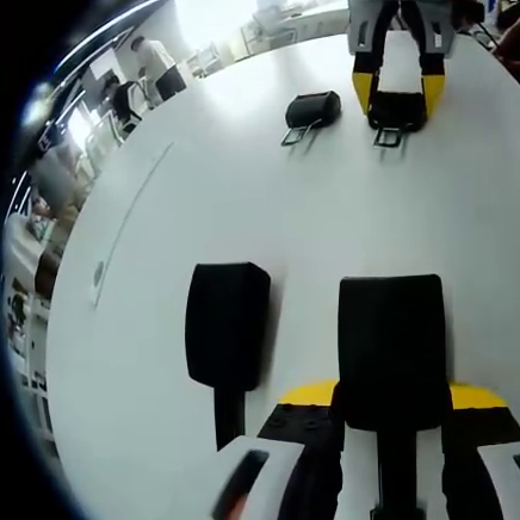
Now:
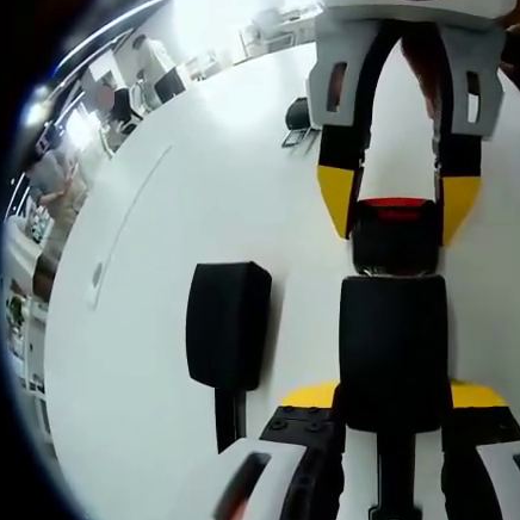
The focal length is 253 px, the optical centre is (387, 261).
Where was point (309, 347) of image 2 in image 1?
[305, 348]
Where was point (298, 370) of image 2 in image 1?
[294, 370]
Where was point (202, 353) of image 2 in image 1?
[200, 353]
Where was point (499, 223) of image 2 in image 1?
[495, 226]
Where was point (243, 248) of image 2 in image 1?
[242, 249]
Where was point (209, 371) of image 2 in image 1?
[207, 371]
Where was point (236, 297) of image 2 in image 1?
[234, 300]
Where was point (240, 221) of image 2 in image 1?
[239, 223]
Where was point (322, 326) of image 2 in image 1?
[317, 328]
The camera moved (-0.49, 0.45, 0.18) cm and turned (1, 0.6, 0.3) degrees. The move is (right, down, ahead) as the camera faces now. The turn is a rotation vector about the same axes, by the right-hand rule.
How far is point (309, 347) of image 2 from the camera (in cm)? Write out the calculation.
Same point in image 1: (305, 348)
Lens distortion: too large to triangulate
Depth ≈ 12.9 cm
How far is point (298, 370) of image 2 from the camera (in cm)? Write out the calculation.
Same point in image 1: (294, 370)
Lens distortion: too large to triangulate
Depth ≈ 12.4 cm
